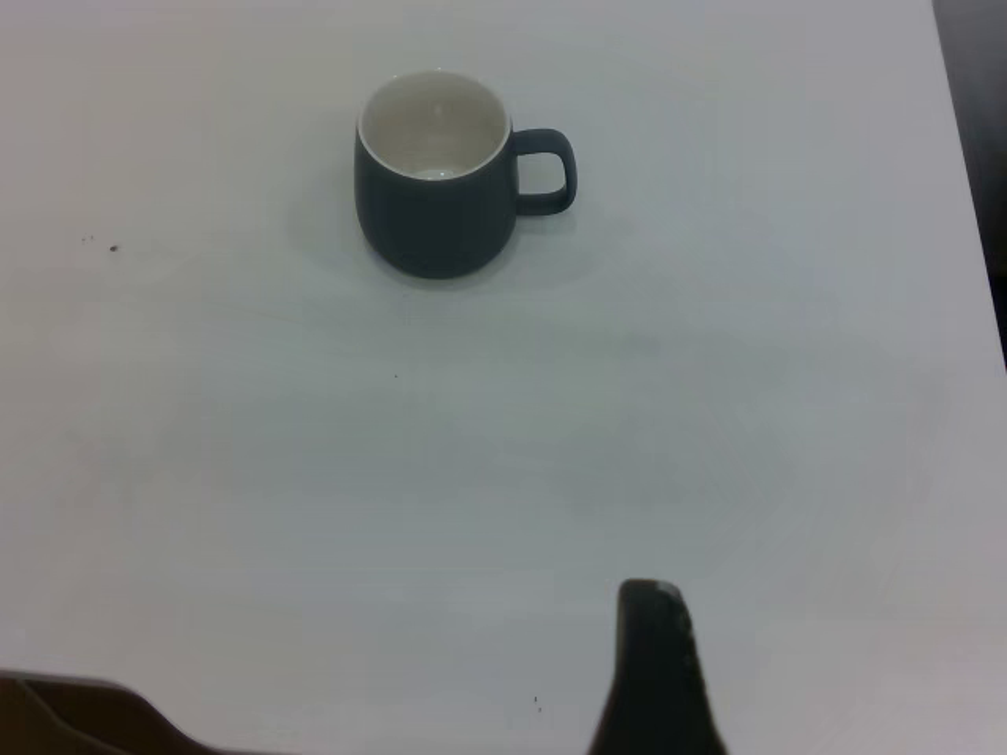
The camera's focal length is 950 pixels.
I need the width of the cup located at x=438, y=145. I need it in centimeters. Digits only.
10.5

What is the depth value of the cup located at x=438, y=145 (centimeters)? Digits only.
56.2

